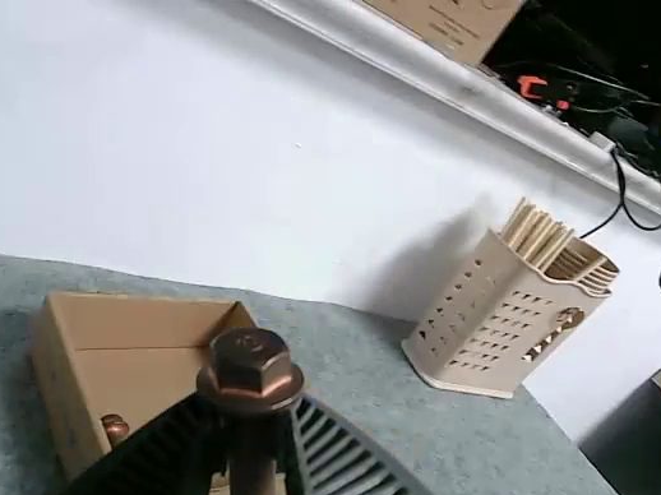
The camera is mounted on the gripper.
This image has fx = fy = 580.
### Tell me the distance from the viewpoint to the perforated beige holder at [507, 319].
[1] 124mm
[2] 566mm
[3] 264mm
[2] 566mm

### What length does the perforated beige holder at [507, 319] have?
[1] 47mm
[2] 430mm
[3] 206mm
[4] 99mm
[3] 206mm

